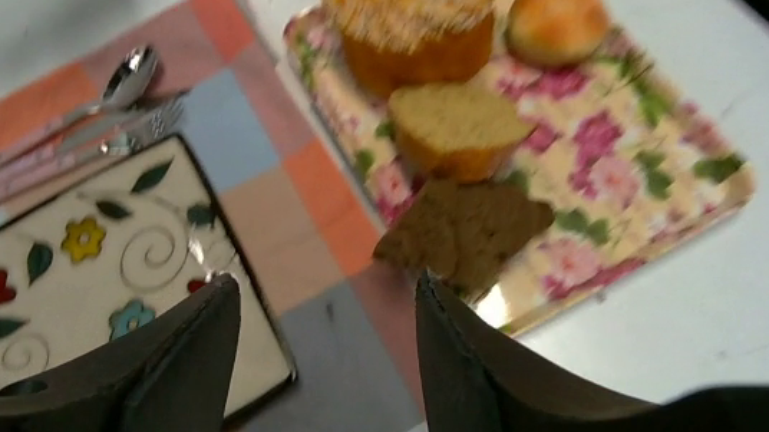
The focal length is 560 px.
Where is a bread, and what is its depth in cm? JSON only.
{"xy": [456, 131], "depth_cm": 32.8}
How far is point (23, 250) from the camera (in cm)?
41.1
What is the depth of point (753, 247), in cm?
34.4
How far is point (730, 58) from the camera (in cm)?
39.1
